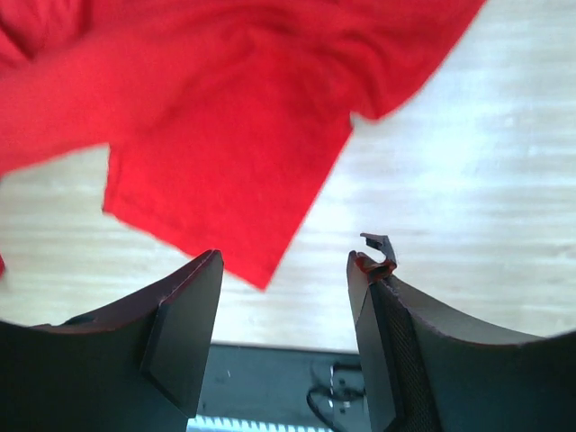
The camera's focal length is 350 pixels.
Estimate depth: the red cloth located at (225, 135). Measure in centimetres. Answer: 26.9
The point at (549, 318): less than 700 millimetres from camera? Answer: Yes
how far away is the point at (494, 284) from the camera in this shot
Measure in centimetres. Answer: 28.1
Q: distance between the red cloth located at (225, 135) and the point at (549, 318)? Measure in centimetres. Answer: 29.9
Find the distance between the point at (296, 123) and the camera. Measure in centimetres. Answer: 25.6
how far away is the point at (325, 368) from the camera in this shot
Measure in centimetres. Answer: 34.5
